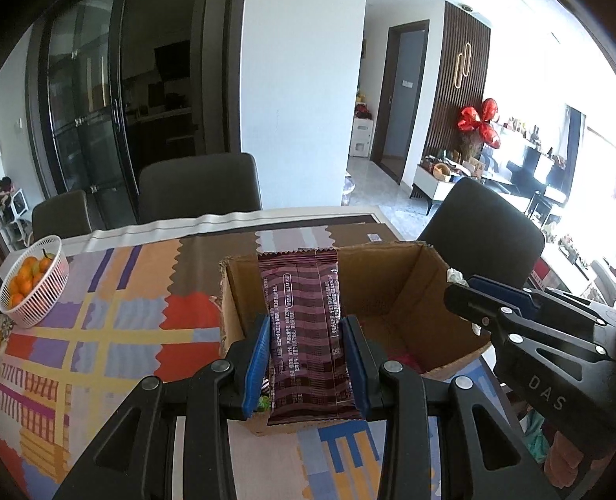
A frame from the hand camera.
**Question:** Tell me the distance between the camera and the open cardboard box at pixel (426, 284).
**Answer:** 27 centimeters.

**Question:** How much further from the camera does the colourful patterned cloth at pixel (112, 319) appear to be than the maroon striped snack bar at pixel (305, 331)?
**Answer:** 19 centimeters.

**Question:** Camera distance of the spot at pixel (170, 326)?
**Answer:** 32 centimeters.

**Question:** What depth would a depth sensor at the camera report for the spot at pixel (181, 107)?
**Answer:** 248 centimeters.

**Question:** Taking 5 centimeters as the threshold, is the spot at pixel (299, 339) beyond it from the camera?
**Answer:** Yes.

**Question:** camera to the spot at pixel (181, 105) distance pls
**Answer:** 254 centimeters.

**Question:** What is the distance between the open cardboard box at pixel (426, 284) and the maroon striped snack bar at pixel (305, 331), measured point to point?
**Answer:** 22 centimeters.

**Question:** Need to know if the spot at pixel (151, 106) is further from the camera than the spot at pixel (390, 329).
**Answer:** Yes.

